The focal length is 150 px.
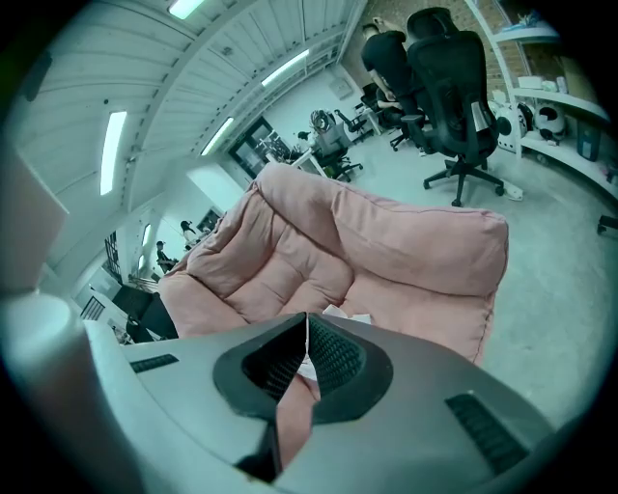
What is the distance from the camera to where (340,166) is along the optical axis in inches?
97.94

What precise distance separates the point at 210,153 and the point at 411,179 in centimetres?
493.0

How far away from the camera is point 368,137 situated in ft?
10.90

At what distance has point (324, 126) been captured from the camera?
189.5 centimetres

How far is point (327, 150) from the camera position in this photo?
6.883 feet

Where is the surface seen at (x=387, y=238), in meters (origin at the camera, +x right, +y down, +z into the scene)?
(0.168, -0.013, 0.294)

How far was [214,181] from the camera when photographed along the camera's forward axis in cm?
332.2

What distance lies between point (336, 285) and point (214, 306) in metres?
0.38

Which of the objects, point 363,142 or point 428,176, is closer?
point 428,176

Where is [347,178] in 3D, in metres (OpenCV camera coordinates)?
(0.652, -1.174, 2.388)

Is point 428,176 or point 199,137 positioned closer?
point 428,176

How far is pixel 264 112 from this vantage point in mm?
3376

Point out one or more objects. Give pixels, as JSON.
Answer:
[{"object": "cloth", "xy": [290, 410]}]

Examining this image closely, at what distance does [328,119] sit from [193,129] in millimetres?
2943

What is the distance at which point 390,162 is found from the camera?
1820mm

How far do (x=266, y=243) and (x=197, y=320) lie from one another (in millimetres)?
314

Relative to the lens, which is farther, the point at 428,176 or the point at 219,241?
the point at 428,176

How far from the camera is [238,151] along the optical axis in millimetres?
3995
